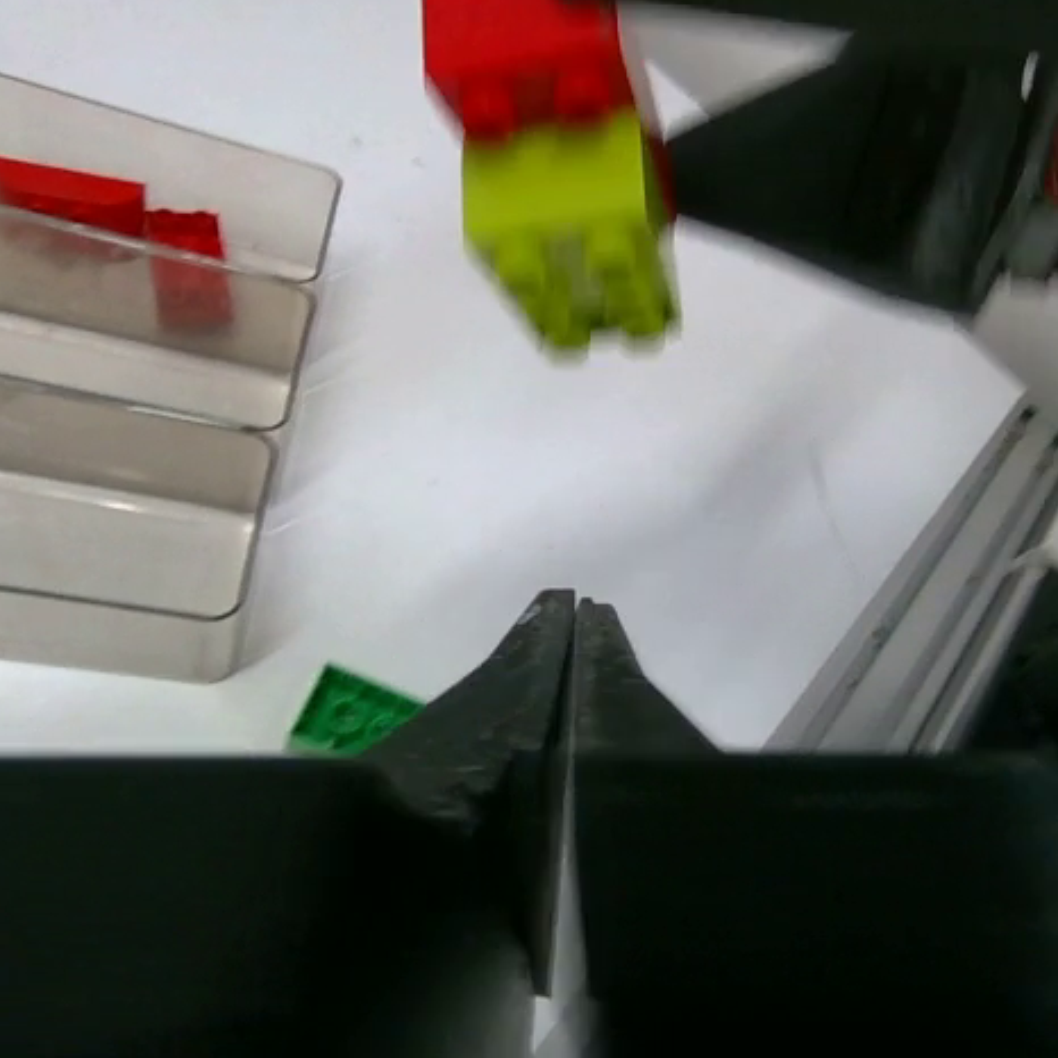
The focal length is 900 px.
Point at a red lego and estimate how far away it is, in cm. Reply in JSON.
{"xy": [521, 57], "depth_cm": 13.8}
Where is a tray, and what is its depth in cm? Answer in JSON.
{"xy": [66, 530], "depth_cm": 34.3}
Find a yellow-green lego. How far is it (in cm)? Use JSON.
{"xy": [566, 219], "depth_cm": 14.8}
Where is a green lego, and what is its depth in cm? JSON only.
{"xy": [353, 711], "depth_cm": 32.9}
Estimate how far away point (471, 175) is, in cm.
15.3
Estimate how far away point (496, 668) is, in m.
0.11
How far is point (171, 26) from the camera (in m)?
0.52
